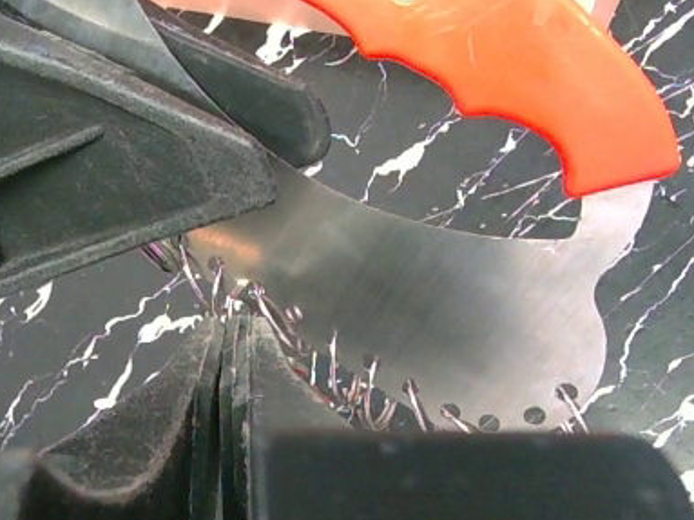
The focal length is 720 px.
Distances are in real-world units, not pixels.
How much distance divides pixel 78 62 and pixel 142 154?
0.067 feet

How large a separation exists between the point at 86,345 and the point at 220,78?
0.956ft

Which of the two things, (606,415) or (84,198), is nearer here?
(84,198)

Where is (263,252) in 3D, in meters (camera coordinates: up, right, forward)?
(0.002, -0.018, 0.154)

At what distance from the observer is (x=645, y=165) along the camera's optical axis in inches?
5.39

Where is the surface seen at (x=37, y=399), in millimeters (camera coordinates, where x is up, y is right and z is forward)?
(-80, -177, 390)

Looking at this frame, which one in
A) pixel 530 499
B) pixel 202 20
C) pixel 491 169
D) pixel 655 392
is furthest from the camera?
pixel 202 20

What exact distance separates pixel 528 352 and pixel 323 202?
0.053m

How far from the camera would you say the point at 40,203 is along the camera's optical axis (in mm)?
143

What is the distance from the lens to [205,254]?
15.8cm

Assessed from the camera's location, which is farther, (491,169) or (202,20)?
(202,20)

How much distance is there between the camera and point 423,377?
0.523 feet

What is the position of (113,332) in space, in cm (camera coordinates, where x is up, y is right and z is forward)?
(-4.1, -13.2, 39.2)

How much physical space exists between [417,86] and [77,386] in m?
0.252

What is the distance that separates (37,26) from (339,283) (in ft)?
0.268

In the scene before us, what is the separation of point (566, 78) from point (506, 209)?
0.737 ft

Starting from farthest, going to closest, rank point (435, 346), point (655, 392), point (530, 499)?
point (655, 392) → point (435, 346) → point (530, 499)

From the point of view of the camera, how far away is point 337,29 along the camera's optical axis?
42.2 centimetres

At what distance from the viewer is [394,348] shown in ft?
0.518

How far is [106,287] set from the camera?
0.406 m

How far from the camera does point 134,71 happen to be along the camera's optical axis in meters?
0.138

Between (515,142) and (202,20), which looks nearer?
(515,142)

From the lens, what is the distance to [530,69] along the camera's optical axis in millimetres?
131
